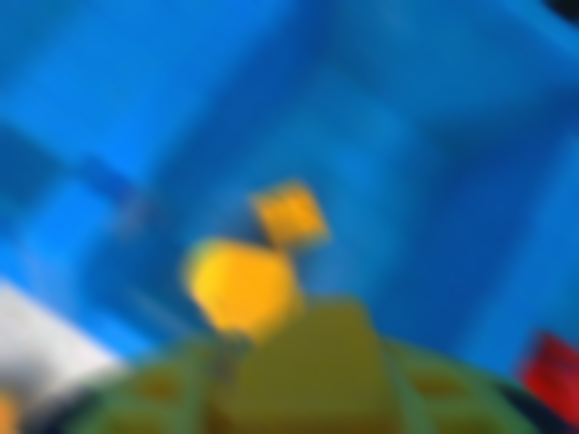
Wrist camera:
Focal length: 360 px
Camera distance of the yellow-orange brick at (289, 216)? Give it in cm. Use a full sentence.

Relative to the camera, the yellow-orange brick at (289, 216) sits at a depth of 19.8 cm.

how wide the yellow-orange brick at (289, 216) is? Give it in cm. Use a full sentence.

Side to side, the width of the yellow-orange brick at (289, 216) is about 3.4 cm.

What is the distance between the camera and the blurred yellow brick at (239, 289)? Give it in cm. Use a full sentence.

From where the picture was taken, the blurred yellow brick at (239, 289) is about 16.7 cm away.

